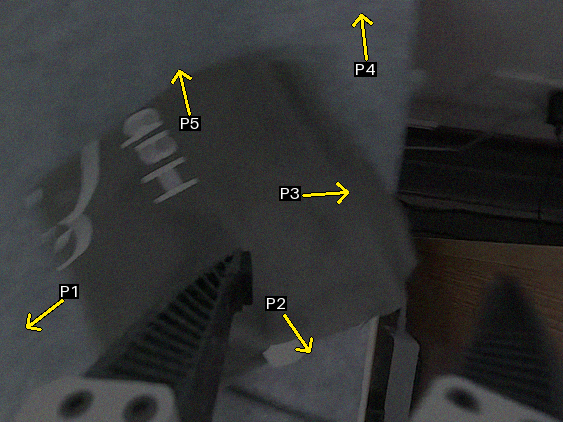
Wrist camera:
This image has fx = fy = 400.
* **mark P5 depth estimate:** 10 inches
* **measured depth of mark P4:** 9 inches
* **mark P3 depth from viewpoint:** 9 inches
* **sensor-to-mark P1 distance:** 10 inches
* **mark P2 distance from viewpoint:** 9 inches
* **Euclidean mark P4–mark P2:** 8 inches
